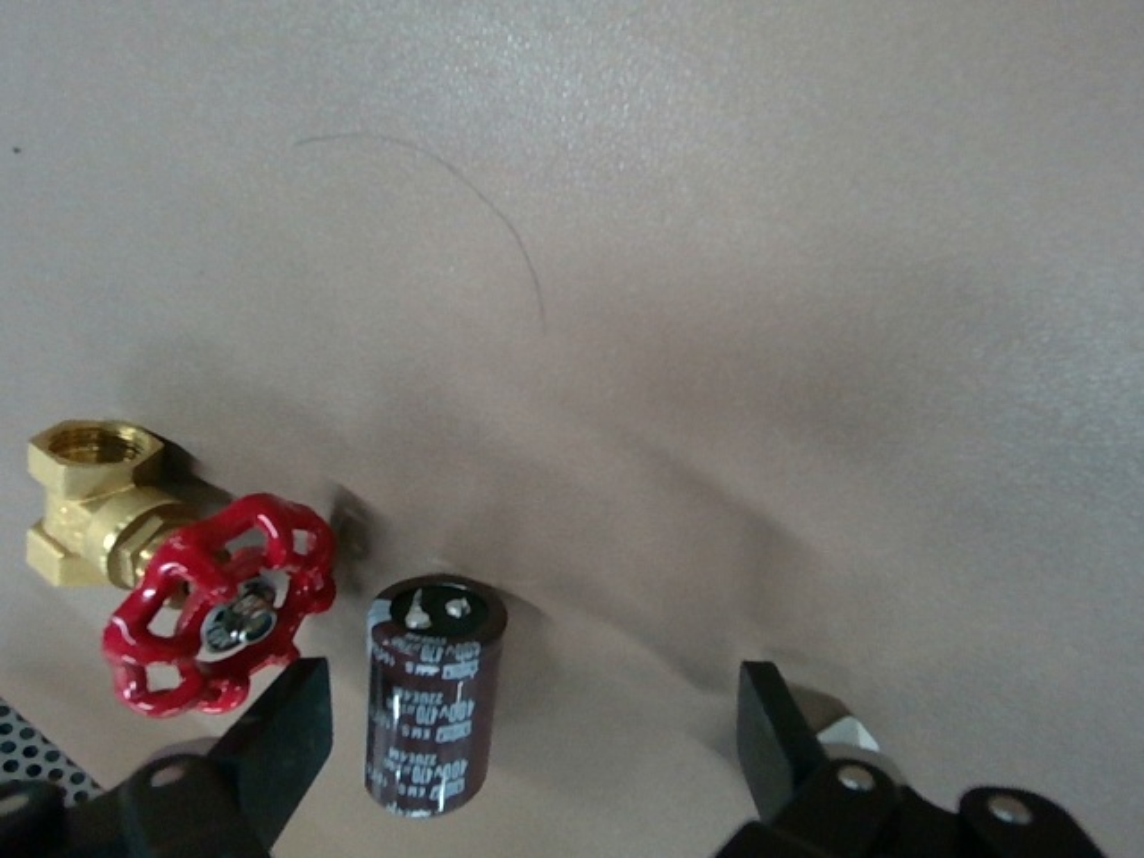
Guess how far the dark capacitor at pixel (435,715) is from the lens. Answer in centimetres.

About 14.5 cm.

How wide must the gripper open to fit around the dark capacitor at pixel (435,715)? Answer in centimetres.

About 2.7 cm.

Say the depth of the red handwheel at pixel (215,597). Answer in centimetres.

About 13.2 cm.

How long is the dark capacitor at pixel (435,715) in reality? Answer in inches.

About 2.1 in.

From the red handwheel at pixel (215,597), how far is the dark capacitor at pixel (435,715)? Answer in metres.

About 0.050 m.

